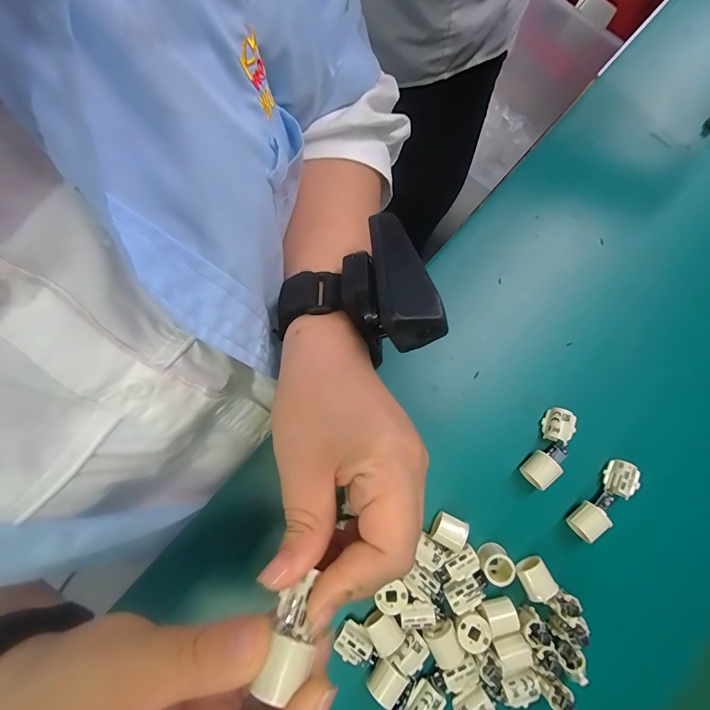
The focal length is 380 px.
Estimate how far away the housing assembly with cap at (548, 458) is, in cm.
26.0
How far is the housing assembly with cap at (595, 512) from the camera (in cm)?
25.1
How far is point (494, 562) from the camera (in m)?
0.23
